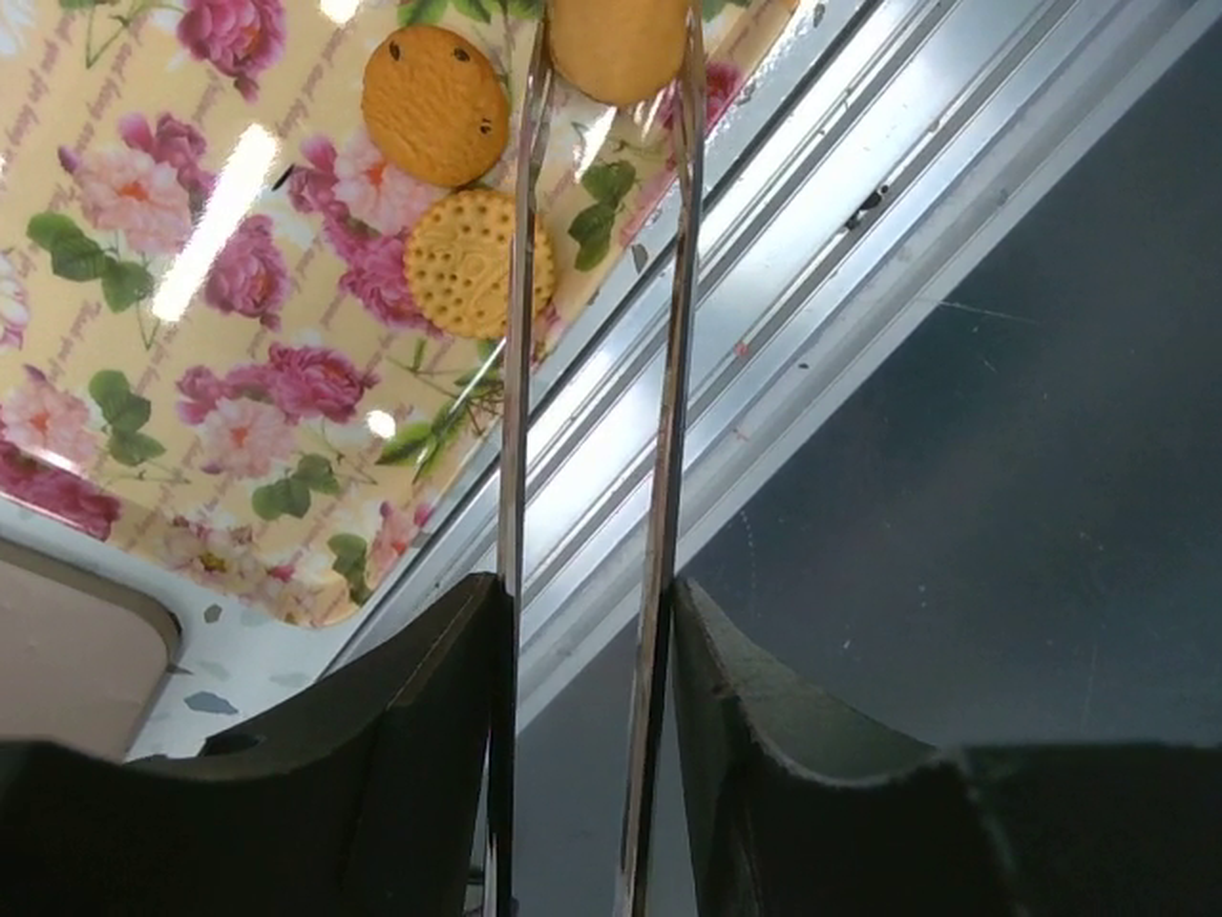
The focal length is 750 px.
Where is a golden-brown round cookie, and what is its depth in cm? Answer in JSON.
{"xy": [434, 106], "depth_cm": 21.5}
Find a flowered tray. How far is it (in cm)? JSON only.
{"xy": [235, 402], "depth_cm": 25.9}
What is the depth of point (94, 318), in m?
0.241
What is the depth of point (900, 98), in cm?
23.8
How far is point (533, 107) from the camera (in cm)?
22.2
